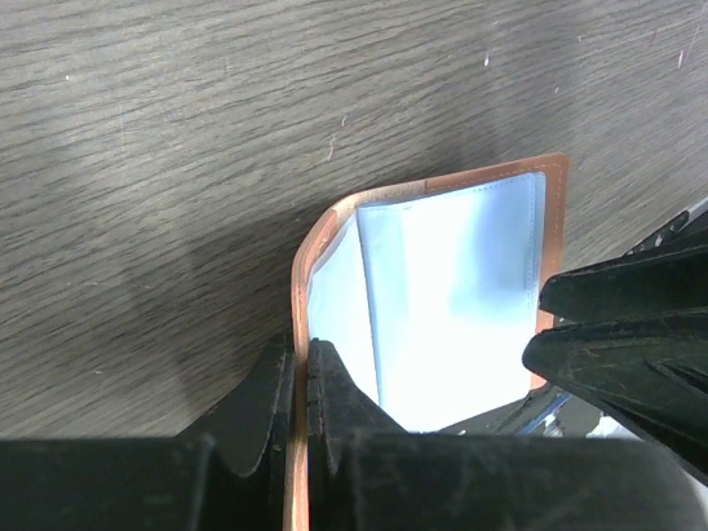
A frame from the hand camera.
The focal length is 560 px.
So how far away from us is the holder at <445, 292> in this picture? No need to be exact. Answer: Approximately 21 cm
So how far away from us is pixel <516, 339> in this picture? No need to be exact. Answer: Approximately 23 cm
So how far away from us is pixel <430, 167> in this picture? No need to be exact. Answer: Approximately 21 cm
